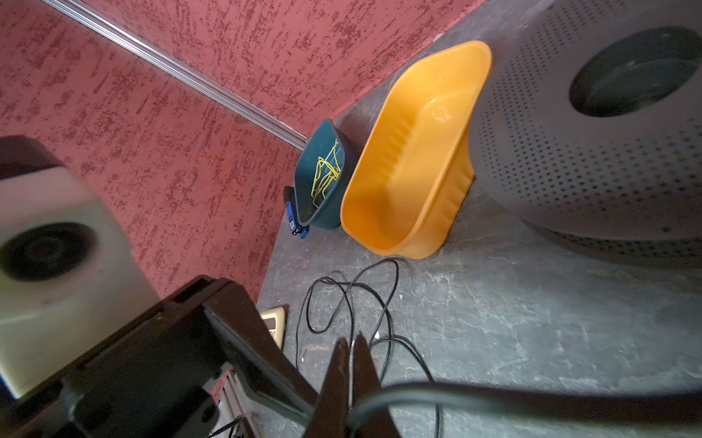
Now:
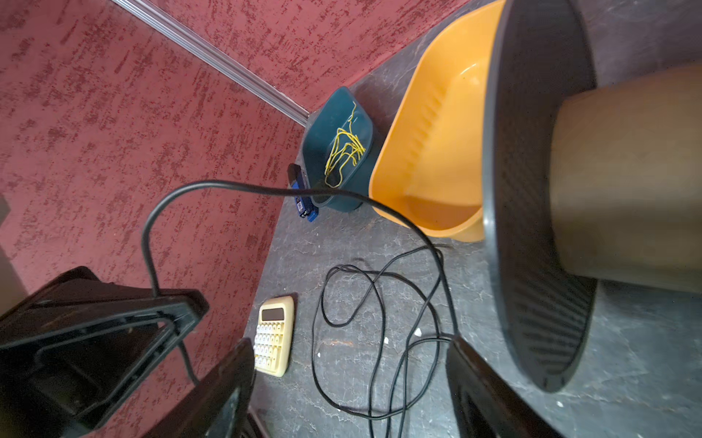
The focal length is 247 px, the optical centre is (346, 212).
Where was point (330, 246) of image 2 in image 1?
[316, 261]
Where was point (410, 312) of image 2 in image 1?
[372, 318]
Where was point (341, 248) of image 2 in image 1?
[324, 262]
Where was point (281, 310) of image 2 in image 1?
[273, 320]
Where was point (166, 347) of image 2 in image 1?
moved
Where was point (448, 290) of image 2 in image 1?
[400, 297]
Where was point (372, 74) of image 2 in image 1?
[356, 105]
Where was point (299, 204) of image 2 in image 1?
[292, 222]
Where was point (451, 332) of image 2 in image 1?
[400, 333]
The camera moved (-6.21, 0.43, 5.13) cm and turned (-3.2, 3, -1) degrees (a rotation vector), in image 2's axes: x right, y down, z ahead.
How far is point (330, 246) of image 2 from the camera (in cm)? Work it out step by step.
Match in image 1: (316, 261)
Lens distortion: small
Without the rotation = (316, 261) rotated by (3.2, -3, 1) degrees = (302, 246)
Shift in x = 302 - 330 = -28 px
Pixels from centre = 302 - 346 = -44 px
Depth = (focal length * move right - pixels from centre * move ahead) / shift = (247 * (-6.21) - (-44) * 5.13) / (-28) = (-1533.87 - (-225.72)) / (-28) = -1308.15 / (-28) = 46.7 cm
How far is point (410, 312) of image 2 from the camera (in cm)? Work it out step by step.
Match in image 1: (372, 318)
Lens distortion: small
Without the rotation = (372, 318) rotated by (3.2, -3, 1) degrees = (357, 302)
Shift in x = 357 - 410 = -53 px
Pixels from centre = 357 - 346 = 11 px
Depth = (focal length * move right - pixels from centre * move ahead) / shift = (247 * (-6.21) - 11 * 5.13) / (-53) = (-1533.87 - 56.43) / (-53) = -1590.3 / (-53) = 30.0 cm
